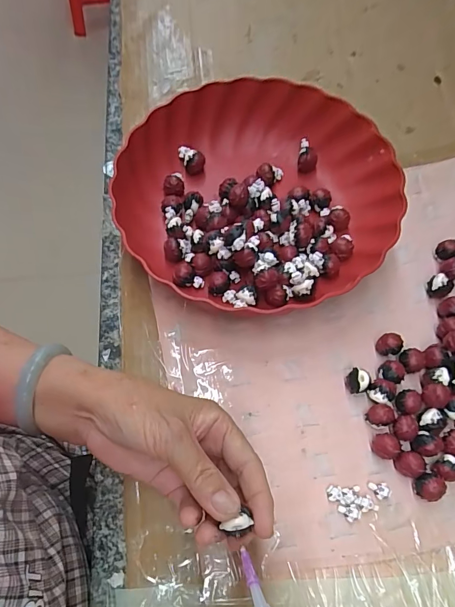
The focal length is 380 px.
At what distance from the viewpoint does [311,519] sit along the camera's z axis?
0.870 feet

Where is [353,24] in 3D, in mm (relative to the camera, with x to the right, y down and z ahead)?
(144, -315, 578)

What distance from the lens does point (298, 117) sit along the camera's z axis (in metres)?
0.446

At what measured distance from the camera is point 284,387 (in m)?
0.320

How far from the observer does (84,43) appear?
6.849 ft

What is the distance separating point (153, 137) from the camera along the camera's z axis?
40.8 centimetres

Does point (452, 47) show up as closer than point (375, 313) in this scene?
No

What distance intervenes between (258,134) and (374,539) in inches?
15.58

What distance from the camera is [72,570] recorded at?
0.731 ft

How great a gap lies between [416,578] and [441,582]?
0.71 inches

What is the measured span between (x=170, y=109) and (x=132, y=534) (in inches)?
15.07

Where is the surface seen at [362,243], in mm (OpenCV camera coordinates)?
(118, -43, 384)

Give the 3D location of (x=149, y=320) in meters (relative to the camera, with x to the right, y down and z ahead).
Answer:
(-0.074, 0.022, 0.348)

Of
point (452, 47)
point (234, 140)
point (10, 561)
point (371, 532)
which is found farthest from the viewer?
point (452, 47)

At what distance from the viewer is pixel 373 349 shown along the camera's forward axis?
0.345 metres

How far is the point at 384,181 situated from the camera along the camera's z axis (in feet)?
1.287

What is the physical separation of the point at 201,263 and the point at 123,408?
0.179 metres

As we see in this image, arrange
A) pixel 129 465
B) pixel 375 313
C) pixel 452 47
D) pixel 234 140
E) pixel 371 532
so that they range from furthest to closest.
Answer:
pixel 452 47 > pixel 234 140 > pixel 375 313 > pixel 371 532 > pixel 129 465

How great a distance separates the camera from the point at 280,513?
0.265 m

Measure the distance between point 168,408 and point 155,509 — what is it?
110 mm

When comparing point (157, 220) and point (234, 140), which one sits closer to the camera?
point (157, 220)

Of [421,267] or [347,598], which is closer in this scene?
[347,598]
